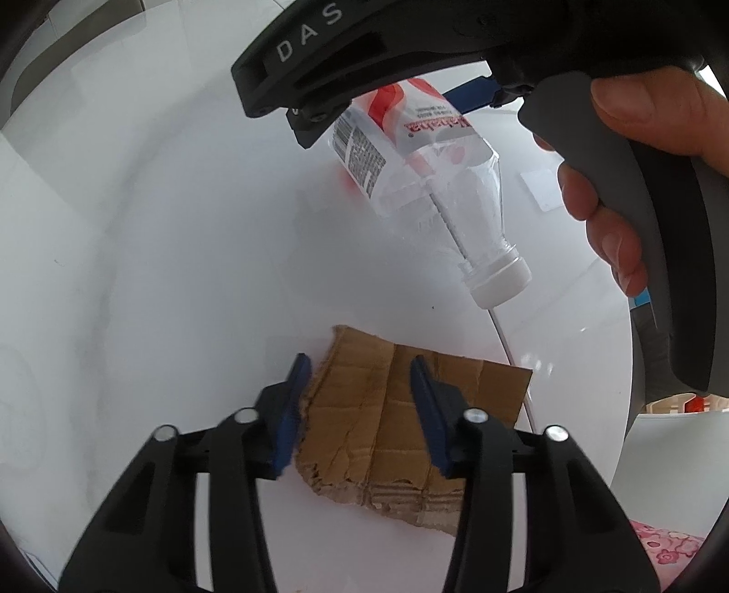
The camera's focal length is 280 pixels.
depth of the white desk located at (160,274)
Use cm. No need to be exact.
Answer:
10
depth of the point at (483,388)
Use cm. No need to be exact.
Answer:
11
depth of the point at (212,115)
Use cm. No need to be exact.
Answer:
13
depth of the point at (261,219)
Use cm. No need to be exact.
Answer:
12
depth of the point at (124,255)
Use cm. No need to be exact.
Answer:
10
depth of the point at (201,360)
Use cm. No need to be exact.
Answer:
10
